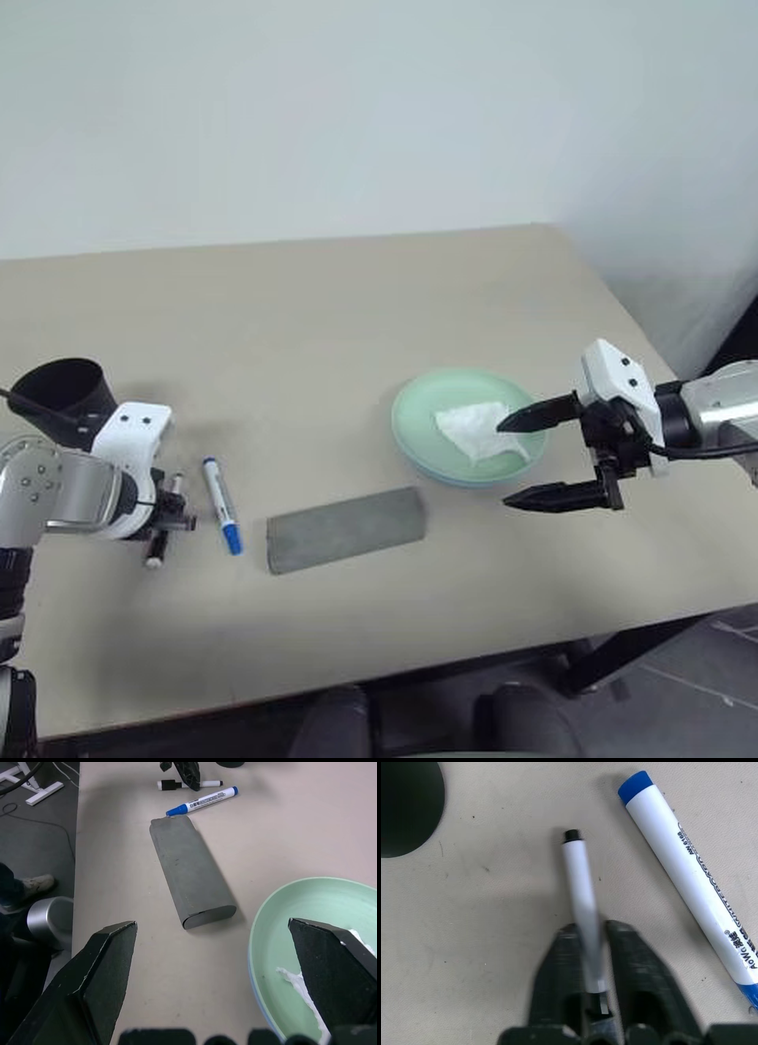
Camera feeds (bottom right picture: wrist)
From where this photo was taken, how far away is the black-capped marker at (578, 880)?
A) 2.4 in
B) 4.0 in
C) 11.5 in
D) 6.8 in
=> B)
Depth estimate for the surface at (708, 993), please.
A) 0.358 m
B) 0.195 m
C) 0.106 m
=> C)
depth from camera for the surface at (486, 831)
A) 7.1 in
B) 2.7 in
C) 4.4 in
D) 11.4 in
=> C)
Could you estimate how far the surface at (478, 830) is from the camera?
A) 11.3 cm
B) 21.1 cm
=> A)
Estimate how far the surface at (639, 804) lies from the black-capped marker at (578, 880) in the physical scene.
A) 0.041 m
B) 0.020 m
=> A)
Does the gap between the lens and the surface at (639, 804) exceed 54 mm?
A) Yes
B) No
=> A)
